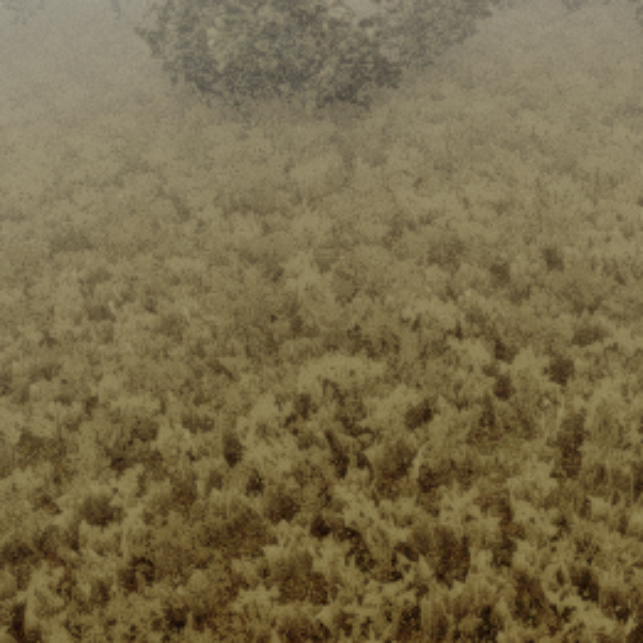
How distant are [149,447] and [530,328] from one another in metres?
3.79

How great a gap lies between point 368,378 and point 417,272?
2.38 meters

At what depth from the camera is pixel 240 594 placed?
230 inches

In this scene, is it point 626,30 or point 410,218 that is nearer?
point 410,218

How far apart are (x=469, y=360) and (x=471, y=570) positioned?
227 cm

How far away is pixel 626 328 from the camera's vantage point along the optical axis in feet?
26.0

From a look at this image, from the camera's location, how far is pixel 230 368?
823cm

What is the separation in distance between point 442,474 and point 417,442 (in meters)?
0.35

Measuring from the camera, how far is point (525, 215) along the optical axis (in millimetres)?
10478

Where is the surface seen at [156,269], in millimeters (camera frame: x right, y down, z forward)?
(-2077, -706, 9935)

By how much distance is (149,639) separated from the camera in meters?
5.51

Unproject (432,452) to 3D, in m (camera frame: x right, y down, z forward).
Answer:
(0.90, 1.00, 6.56)

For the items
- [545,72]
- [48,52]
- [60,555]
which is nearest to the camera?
[60,555]

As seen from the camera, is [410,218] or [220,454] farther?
[410,218]

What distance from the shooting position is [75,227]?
1161 centimetres

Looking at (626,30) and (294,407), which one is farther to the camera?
(626,30)

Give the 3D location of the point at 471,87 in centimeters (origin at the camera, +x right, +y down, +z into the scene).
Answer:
(316, -497, 1603)

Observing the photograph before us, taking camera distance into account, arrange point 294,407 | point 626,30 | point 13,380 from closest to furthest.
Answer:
point 294,407 → point 13,380 → point 626,30

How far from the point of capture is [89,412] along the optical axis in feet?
26.8

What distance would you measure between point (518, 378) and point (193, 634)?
11.8ft

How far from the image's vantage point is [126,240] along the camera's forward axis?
10628 mm

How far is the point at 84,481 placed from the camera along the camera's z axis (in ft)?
23.5

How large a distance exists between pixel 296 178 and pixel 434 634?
7.74m
